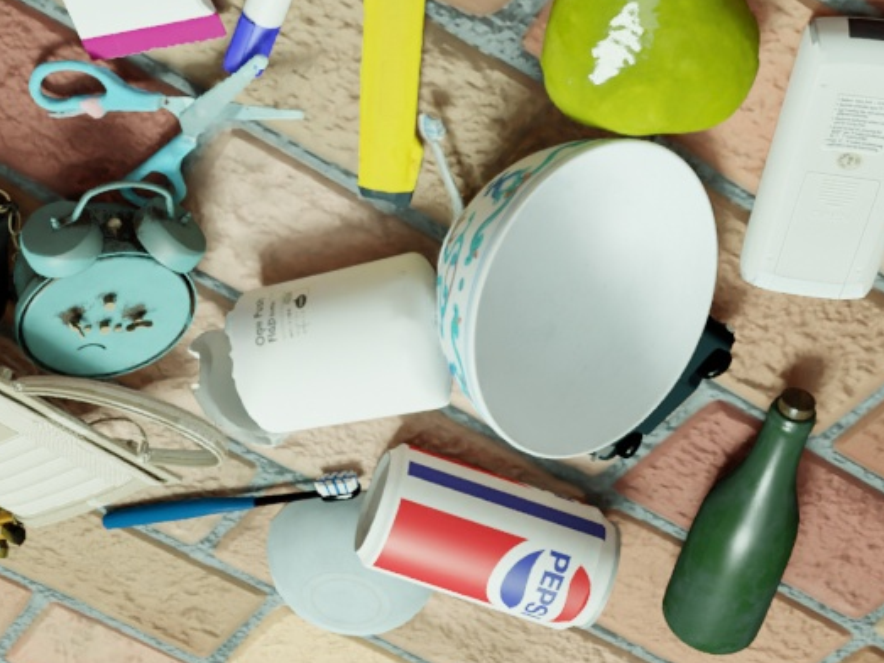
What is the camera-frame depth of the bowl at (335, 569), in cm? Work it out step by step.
Opposite edges: (288, 503), (383, 632)
Actual size across the view ~ 9.4 cm
Size in pixels = sqrt((383 - 288)**2 + (632 - 503)**2) = 160 px
Focal length ~ 1550 px
Depth = focal length * actual size / size in pixels = 1550 * 9.4 / 160 = 91.1 cm
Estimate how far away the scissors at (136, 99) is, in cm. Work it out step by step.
Opposite edges: (49, 113), (303, 113)
Actual size across the view ~ 11.8 cm
Size in pixels = 303 - 49 = 254 px
Depth = focal length * actual size / size in pixels = 1550 * 11.8 / 254 = 72.0 cm
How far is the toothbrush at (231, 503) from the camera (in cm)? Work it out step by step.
Opposite edges: (101, 522), (361, 481)
Actual size across the view ~ 15.3 cm
Size in pixels = sqrt((361 - 101)**2 + (522 - 481)**2) = 263 px
Depth = focal length * actual size / size in pixels = 1550 * 15.3 / 263 = 90.2 cm
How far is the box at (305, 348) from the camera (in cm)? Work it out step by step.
Opposite edges: (197, 383), (439, 330)
Actual size across the view ~ 12.3 cm
Size in pixels = sqrt((439 - 197)**2 + (383 - 330)**2) = 248 px
Depth = focal length * actual size / size in pixels = 1550 * 12.3 / 248 = 76.9 cm
